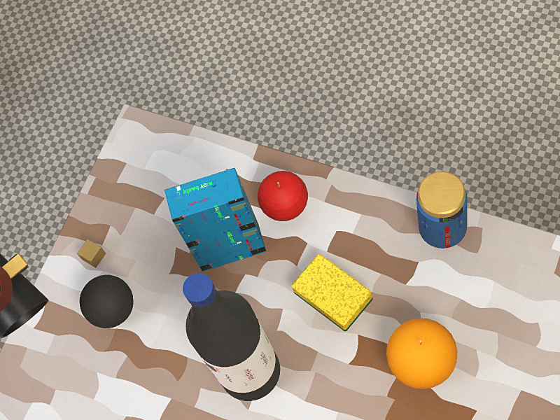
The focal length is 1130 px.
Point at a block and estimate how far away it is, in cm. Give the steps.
Position in the image: (91, 253)
Edges: (82, 246), (101, 260)
Apparent size = √((101 − 82)² + (260 − 246)²) = 24 px
Real size ≈ 3.0 cm
Depth = focal length × real size / apparent size = 1130 × 3.0 / 24 = 141.2 cm
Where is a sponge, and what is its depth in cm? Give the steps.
Position in the image: (332, 292)
Edges: (304, 270), (361, 313)
Apparent size = √((361 − 304)² + (313 − 270)²) = 71 px
Real size ≈ 8.8 cm
Depth = focal length × real size / apparent size = 1130 × 8.8 / 71 = 140.1 cm
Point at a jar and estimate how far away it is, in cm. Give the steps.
Position in the image: (442, 209)
Edges: (417, 210), (467, 210)
Apparent size = 467 − 417 = 50 px
Real size ≈ 5.8 cm
Depth = focal length × real size / apparent size = 1130 × 5.8 / 50 = 131.1 cm
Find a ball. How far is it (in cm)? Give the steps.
Position in the image: (106, 301)
Edges: (88, 282), (125, 320)
Apparent size = √((125 − 88)² + (320 − 282)²) = 53 px
Real size ≈ 6.5 cm
Depth = focal length × real size / apparent size = 1130 × 6.5 / 53 = 138.6 cm
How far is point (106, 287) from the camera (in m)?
1.383
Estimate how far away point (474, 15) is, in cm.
237.2
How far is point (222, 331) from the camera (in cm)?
117.2
